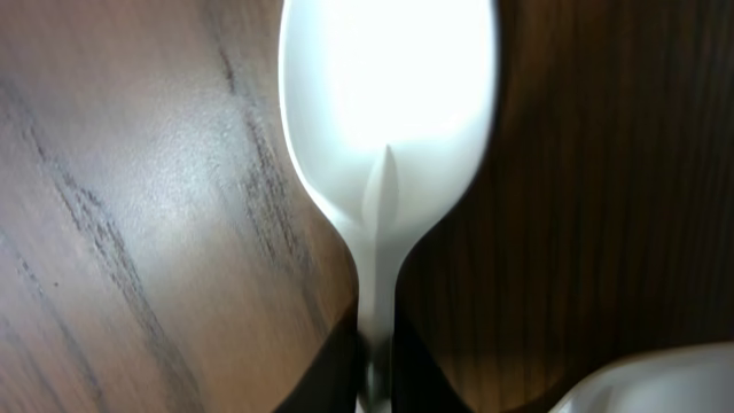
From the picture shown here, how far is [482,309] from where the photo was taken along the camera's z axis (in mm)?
94

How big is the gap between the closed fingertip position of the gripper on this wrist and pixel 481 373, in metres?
0.034

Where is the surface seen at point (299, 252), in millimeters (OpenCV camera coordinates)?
(-17, 11, 88)

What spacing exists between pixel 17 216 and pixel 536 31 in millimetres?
119

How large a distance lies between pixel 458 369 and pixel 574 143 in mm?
65

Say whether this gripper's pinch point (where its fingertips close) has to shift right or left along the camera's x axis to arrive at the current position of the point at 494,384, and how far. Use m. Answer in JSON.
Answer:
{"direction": "right", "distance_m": 0.036}

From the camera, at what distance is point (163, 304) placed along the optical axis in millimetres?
93

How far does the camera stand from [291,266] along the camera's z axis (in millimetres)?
90

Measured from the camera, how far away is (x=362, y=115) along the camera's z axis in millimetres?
73

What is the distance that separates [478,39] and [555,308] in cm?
6.8

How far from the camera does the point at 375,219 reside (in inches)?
3.14

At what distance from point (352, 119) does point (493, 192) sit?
0.035 meters

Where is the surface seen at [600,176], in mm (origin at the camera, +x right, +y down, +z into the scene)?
(51, -7, 82)

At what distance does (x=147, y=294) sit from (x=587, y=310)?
0.111 metres

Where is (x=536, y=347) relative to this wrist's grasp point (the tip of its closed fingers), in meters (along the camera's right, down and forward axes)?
(0.045, 0.003, 0.003)

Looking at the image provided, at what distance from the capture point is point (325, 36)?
0.069 meters

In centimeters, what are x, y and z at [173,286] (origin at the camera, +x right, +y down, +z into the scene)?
(-4.8, 1.9, 9.1)

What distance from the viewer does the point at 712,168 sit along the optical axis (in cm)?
8.2

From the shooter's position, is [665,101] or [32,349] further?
[32,349]

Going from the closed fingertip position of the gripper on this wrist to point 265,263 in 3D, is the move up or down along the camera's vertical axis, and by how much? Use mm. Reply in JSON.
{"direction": "up", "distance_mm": 20}

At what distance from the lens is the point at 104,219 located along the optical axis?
0.278 ft

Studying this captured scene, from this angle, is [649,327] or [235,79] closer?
[235,79]

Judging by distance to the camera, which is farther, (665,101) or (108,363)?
(108,363)

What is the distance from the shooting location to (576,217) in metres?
0.085
